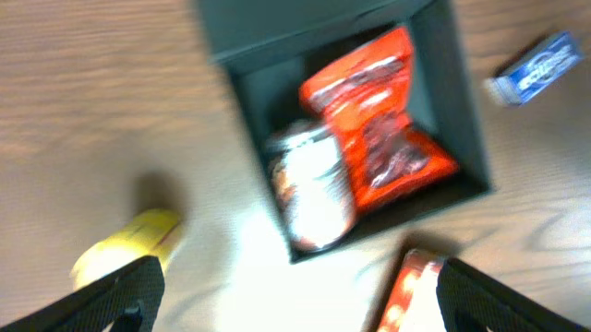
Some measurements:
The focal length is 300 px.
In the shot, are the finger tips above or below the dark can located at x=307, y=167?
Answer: Below
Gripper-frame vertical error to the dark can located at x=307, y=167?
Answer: Down: 4.0 centimetres
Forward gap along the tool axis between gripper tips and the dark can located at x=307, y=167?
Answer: 15.6 centimetres
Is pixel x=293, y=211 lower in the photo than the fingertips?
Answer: No
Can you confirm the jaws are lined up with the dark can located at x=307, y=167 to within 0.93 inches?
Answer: No
